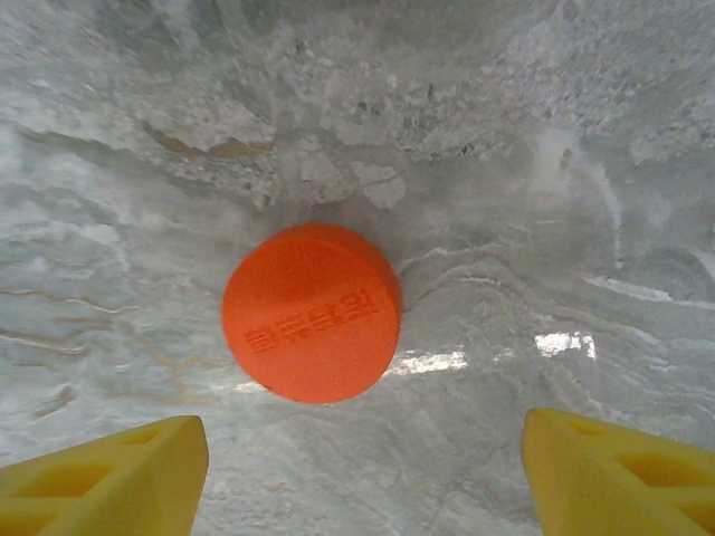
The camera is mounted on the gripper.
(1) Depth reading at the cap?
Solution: It's roughly 120 mm from the lens.
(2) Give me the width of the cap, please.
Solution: About 50 mm, judging by the image.
